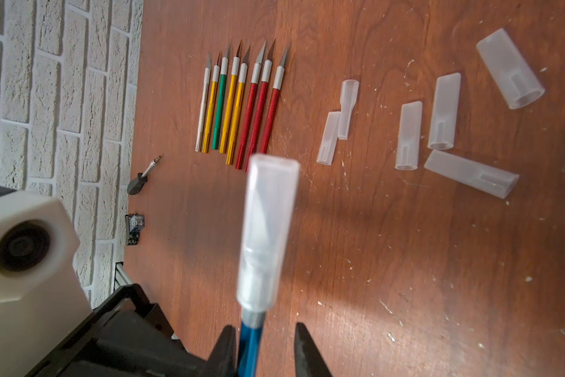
* **the translucent protective cap seen at column 521, row 89 long side (m):** 0.041
* **the translucent protective cap seen at column 521, row 89 observed depth (m):** 0.118
